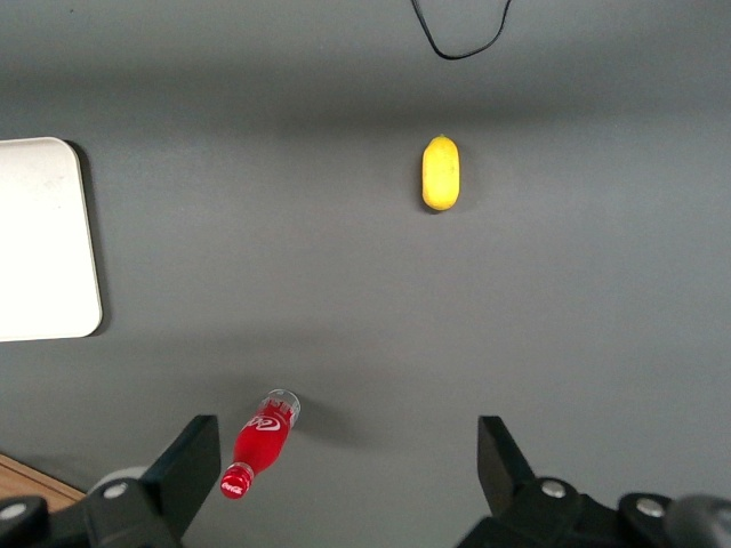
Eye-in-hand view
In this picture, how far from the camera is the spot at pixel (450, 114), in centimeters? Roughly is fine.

That's 55 cm.

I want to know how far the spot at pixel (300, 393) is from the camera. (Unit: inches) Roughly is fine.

Around 24 in.

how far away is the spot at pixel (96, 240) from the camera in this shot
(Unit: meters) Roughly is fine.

Around 0.59 m.

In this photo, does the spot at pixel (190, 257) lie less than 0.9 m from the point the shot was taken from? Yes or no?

yes

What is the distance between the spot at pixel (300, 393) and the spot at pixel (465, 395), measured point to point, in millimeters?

Close to 218 mm.

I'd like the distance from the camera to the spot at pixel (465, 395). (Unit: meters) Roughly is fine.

Around 0.60 m.

